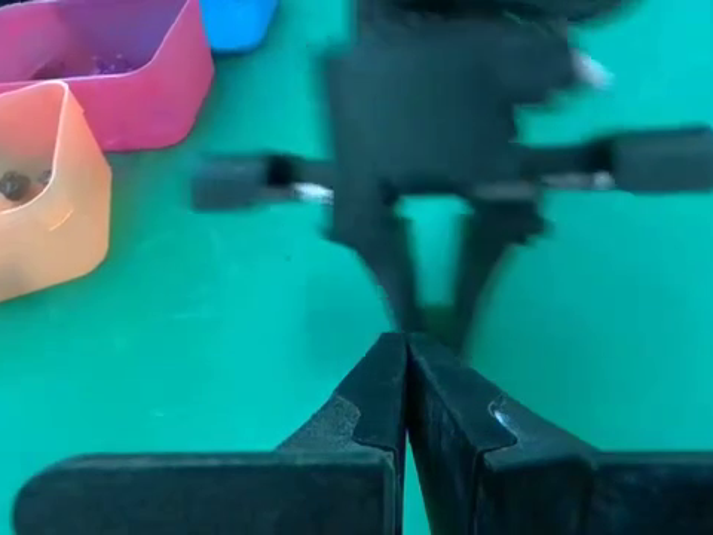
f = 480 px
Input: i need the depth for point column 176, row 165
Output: About 35.3 cm
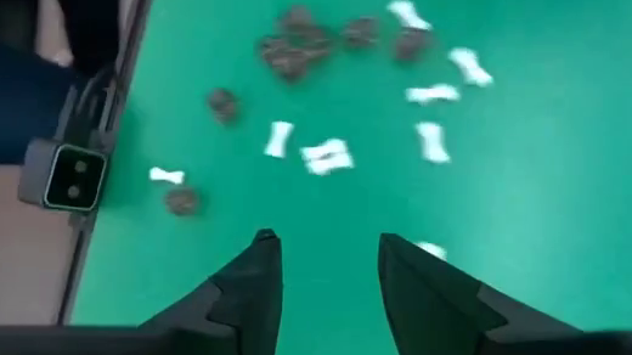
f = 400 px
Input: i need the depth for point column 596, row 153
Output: About 23.4 cm
